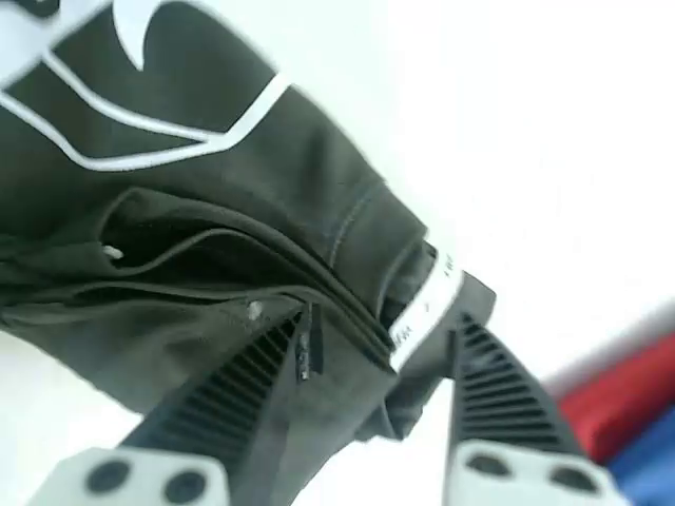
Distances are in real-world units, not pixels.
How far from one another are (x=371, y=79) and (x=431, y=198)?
0.151 ft

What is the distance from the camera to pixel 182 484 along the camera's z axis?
0.234ft

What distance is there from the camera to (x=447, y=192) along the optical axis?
0.17 metres

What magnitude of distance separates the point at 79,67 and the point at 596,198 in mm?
177

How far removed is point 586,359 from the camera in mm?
194

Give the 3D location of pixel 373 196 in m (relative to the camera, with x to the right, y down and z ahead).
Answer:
(0.008, -0.018, 0.154)

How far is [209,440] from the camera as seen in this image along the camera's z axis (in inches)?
3.29

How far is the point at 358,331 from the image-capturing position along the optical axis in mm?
148

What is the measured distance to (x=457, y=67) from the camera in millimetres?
159

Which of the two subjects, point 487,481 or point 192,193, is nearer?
point 487,481

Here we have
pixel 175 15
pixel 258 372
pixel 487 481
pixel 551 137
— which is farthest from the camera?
pixel 551 137

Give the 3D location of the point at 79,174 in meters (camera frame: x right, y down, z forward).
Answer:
(-0.085, -0.025, 0.151)

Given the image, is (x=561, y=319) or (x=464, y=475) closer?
(x=464, y=475)

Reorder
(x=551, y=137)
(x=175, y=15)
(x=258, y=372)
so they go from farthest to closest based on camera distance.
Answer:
(x=551, y=137)
(x=175, y=15)
(x=258, y=372)

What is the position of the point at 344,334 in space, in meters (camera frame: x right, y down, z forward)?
(-0.001, 0.025, 0.148)

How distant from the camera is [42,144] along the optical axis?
0.484 ft

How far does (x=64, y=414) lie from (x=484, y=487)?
17.9 cm

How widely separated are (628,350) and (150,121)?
19.7 centimetres

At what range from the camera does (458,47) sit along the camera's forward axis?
15.7 centimetres

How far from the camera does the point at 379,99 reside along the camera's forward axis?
0.526 ft

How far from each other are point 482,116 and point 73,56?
0.424ft

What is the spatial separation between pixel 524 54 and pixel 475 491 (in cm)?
14.0

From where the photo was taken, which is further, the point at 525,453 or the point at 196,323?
the point at 196,323
